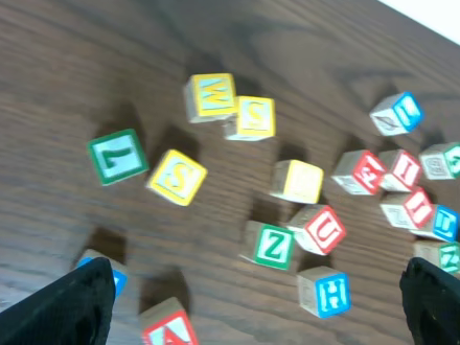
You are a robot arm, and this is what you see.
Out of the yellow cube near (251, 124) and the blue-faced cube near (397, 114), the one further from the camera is the blue-faced cube.
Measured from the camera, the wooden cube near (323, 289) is 27.0cm away.
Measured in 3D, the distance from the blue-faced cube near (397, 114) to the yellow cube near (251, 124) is 15.1cm.
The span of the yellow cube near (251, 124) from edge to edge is 3.5cm.
